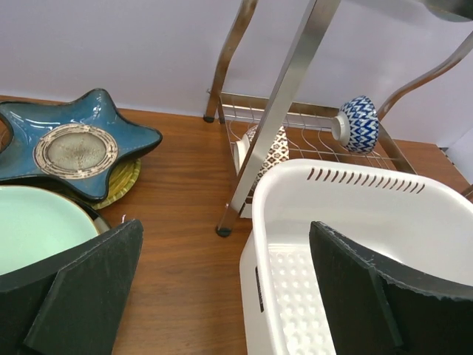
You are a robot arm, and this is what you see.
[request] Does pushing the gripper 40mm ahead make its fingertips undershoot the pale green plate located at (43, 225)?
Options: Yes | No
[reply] Yes
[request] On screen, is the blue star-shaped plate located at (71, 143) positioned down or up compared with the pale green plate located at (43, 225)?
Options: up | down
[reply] up
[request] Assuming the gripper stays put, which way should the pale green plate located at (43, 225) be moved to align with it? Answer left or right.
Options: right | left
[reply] right
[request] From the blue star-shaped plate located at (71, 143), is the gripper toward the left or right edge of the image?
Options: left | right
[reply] right
